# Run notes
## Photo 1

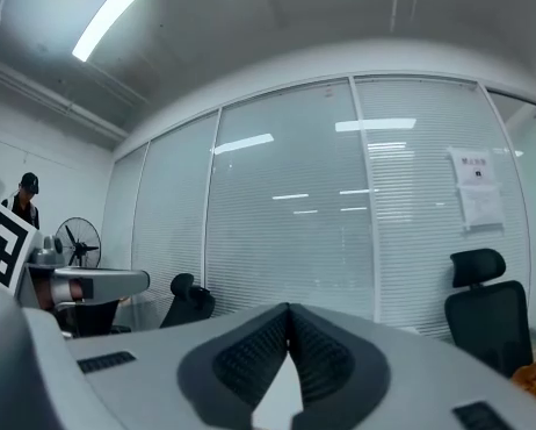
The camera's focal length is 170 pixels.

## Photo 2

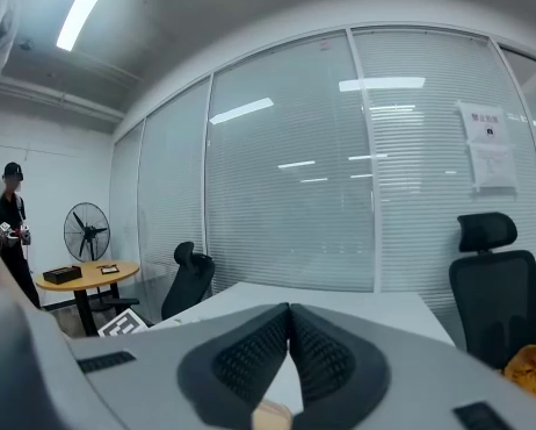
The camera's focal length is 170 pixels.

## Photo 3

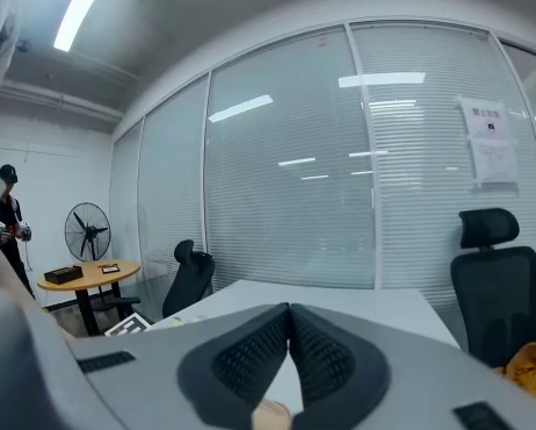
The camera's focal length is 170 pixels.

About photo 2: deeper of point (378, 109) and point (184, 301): point (184, 301)
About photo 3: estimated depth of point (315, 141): 85.9 centimetres
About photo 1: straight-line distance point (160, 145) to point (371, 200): 202.6 centimetres
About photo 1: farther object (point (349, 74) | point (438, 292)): point (349, 74)
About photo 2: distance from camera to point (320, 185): 86.2 centimetres
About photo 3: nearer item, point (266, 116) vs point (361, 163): point (361, 163)
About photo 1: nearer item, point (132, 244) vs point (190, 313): point (190, 313)
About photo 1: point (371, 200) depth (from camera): 82.4 centimetres
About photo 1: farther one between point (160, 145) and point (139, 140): point (139, 140)
